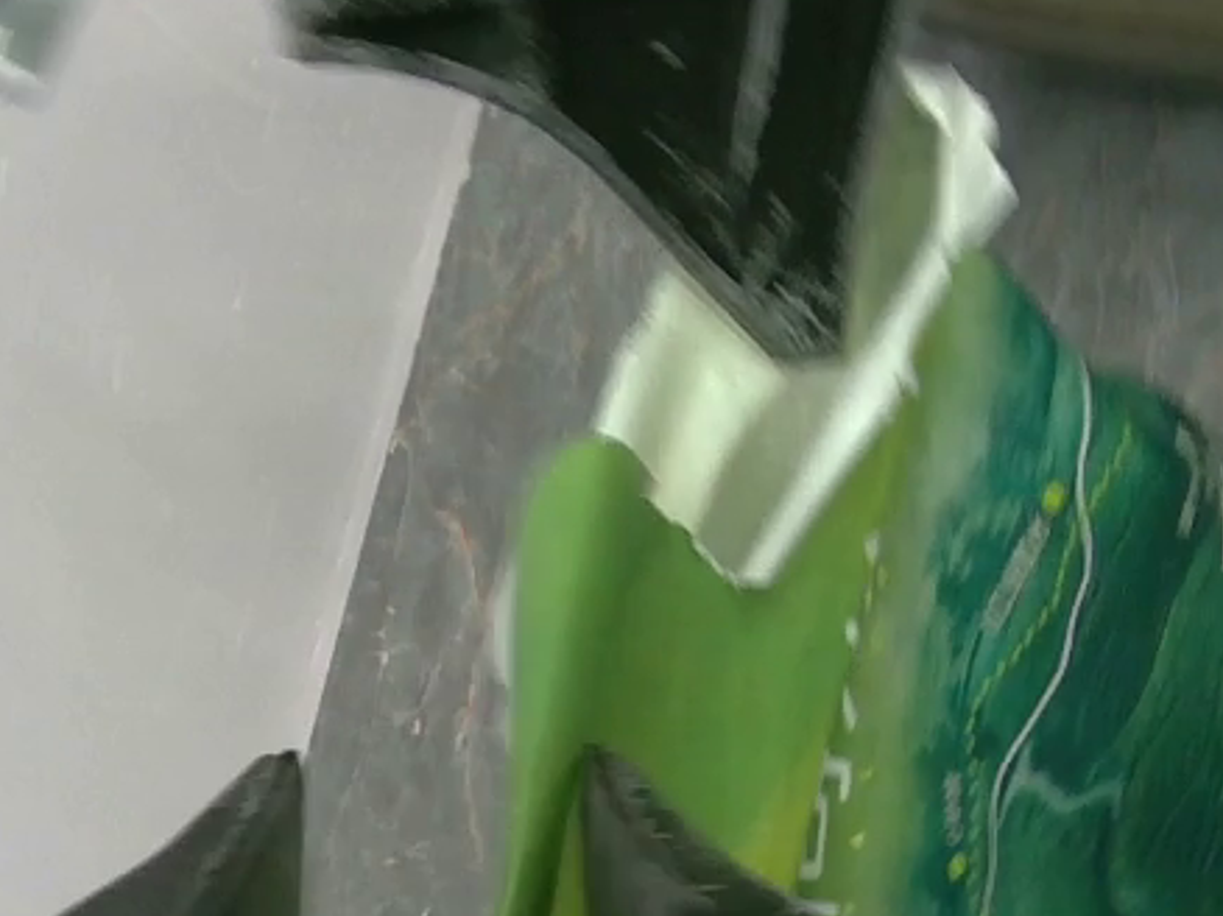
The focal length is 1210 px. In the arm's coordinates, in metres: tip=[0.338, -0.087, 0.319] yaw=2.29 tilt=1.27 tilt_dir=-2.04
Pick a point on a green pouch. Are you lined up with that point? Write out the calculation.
Green pouch: at (894, 601)
Where the gripper would land if lowered straight down: (1104, 832)
Gap right in the picture ≈ -0.013 m
Gap up in the picture ≈ 0.047 m
Picture right, in the arm's axes = (cos(yaw), sin(yaw)) = (cos(2.29), sin(2.29)) = (-0.659, 0.752)
Picture up, in the arm's axes = (-sin(yaw), cos(yaw)) = (-0.752, -0.659)
Move = gap right × picture right + gap up × picture up = -0.013 × (-0.659, 0.752) + 0.047 × (-0.752, -0.659) = (-0.027, -0.041) m
Goal = tip + move = (0.338, -0.087) + (-0.027, -0.041) = (0.311, -0.128) m
Distance to move = √((-0.027)² + (-0.041)²) = 0.049 m
Lined up (within 0.02 m)? 0.049 ≥ 0.02, so no
